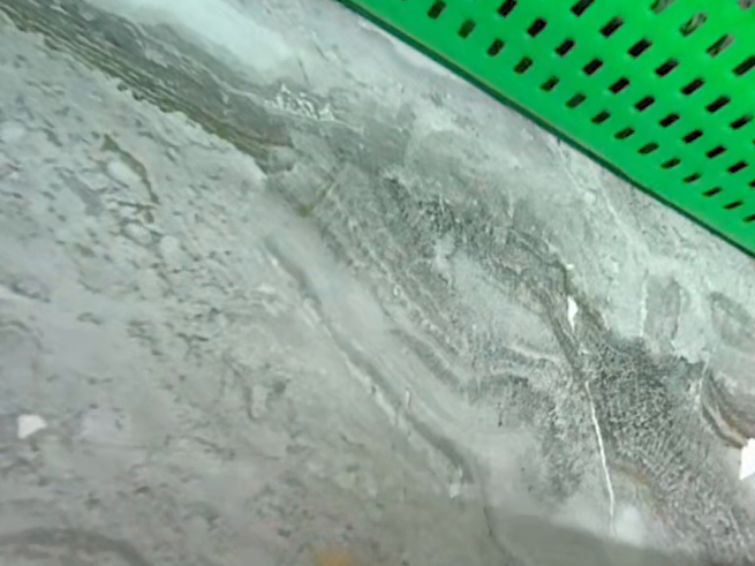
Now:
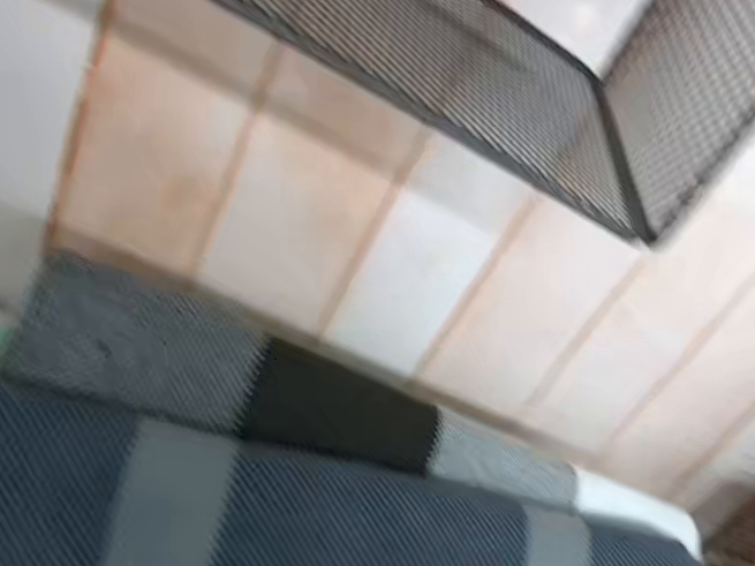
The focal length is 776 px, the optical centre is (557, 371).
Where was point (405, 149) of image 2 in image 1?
out of view
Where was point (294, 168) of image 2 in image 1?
out of view
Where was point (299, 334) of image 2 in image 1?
out of view
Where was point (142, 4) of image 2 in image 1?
out of view
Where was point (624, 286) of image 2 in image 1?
out of view
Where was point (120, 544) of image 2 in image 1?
out of view
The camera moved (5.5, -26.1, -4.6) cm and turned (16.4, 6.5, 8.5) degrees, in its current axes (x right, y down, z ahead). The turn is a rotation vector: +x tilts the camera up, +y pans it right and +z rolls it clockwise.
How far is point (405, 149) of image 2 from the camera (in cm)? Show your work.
Match in image 1: out of view, so can't triangulate
Depth ≈ 37.7 cm
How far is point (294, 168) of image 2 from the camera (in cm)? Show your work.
Match in image 1: out of view, so can't triangulate
Depth ≈ 37.6 cm
